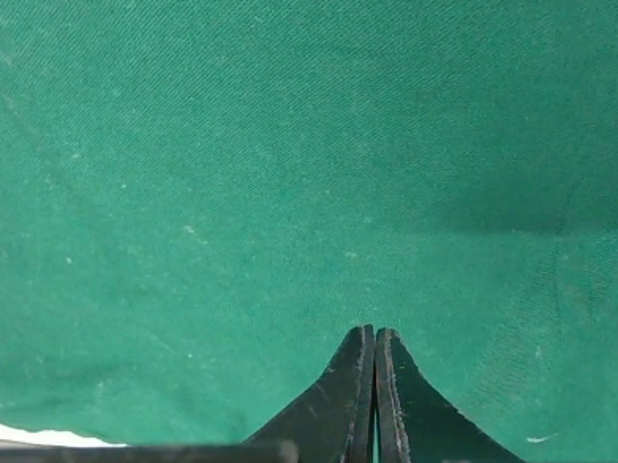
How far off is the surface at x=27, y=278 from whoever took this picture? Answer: About 251 millimetres
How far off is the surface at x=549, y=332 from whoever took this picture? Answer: About 170 millimetres
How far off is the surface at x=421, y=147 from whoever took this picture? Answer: About 149 millimetres
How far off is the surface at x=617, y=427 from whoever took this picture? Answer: About 181 millimetres
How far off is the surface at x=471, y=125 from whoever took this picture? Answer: About 141 millimetres
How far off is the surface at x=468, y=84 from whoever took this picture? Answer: About 135 millimetres
